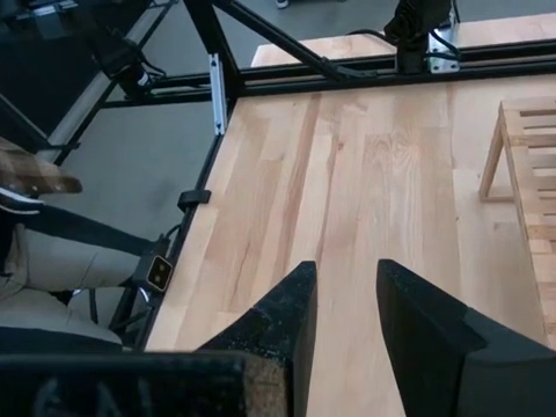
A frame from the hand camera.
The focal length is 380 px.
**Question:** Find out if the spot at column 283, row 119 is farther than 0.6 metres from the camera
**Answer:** yes

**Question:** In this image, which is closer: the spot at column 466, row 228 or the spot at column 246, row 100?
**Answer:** the spot at column 466, row 228

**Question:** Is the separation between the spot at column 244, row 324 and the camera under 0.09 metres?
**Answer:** yes

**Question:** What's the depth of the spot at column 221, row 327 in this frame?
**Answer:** 0.521 metres

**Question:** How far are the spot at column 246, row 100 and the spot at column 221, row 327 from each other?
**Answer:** 0.487 metres

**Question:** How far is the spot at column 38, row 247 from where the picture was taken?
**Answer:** 0.868 metres

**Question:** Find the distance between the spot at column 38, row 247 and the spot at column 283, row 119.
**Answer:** 0.615 metres

